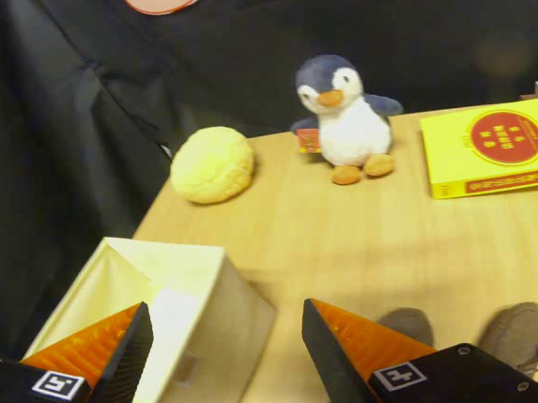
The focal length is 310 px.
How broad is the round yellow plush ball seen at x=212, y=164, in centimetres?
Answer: The span of the round yellow plush ball seen at x=212, y=164 from edge to edge is 15 centimetres.
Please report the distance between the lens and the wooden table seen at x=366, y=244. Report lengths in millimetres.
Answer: Measured from the camera, the wooden table seen at x=366, y=244 is 387 millimetres away.
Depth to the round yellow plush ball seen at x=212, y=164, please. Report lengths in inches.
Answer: The round yellow plush ball seen at x=212, y=164 appears at a camera distance of 21 inches.
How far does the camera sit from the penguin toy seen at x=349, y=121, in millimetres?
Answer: From the lens, the penguin toy seen at x=349, y=121 is about 443 millimetres away.
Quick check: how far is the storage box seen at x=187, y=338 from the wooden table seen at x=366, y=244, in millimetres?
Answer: The straight-line distance between the storage box seen at x=187, y=338 and the wooden table seen at x=366, y=244 is 289 millimetres.
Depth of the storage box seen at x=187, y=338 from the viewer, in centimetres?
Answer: Looking through the camera, the storage box seen at x=187, y=338 is about 21 centimetres away.
